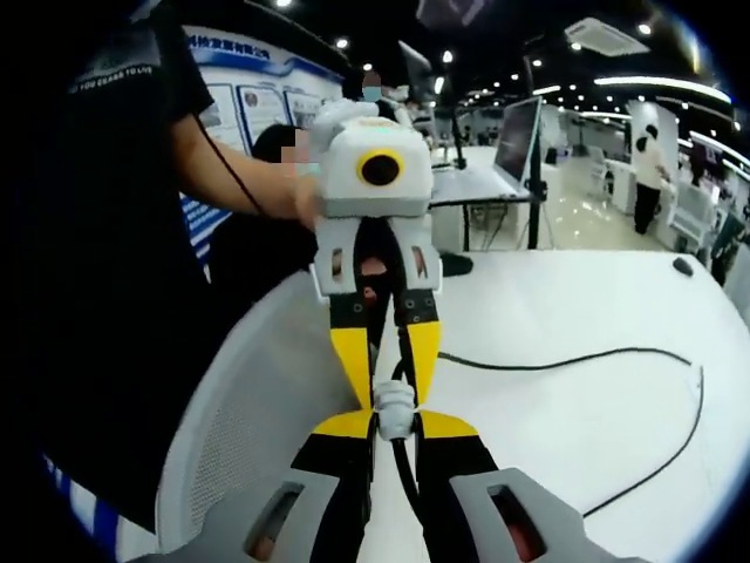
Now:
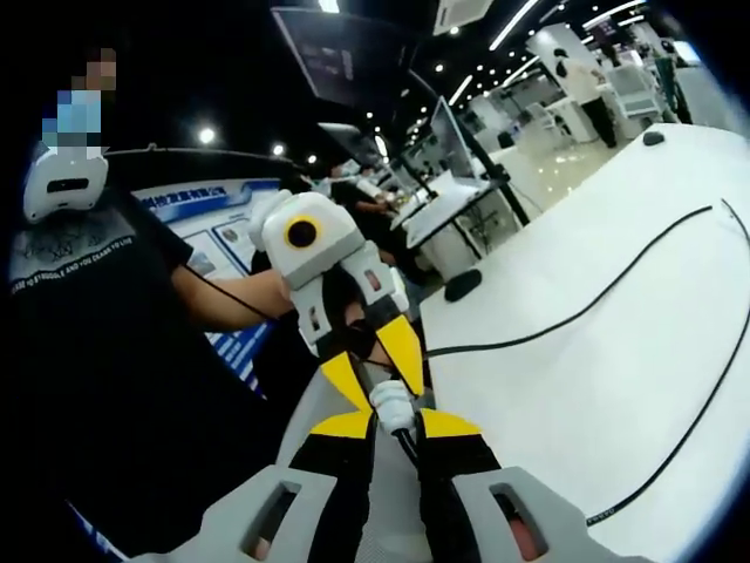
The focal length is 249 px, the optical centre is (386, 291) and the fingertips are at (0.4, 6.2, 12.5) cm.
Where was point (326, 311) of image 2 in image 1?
[353, 264]
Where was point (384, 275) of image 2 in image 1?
[432, 262]
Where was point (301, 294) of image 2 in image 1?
[330, 226]
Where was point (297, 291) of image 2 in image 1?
[326, 219]
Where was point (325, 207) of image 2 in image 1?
[421, 158]
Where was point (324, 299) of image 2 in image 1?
[354, 248]
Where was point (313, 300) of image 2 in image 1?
[342, 242]
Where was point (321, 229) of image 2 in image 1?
[401, 177]
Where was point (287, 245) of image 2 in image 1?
[355, 172]
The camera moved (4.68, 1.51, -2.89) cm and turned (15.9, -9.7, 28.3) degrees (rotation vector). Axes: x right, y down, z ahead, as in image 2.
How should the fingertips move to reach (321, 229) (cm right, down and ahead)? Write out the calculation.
Match in image 1: (401, 177)
Lens distortion: small
With the camera's turn undone = (401, 177) rotated by (-15.9, 9.7, -28.3) degrees = (403, 246)
Parallax in x = 403 − 321 = 82 px
Pixels from centre = 403 − 386 = 17 px
Depth = (focal length × move right − pixels from centre × move ahead) ÷ parallax = (249 × 4.68 − 17 × (-2.89)) ÷ 82 = (1165.32 − (-49.13)) ÷ 82 = 1214.45 ÷ 82 = 14.8 cm
Right of the camera ≈ -4.1 cm
Down from the camera ≈ -3.9 cm
Offset = (right, down, depth) − fingertips = (-4.1, -3.9, 14.8) − (0.4, 6.2, 12.5) = (-4.5, -10.1, 2.3) cm
Would closing now pinch that exact spot? no
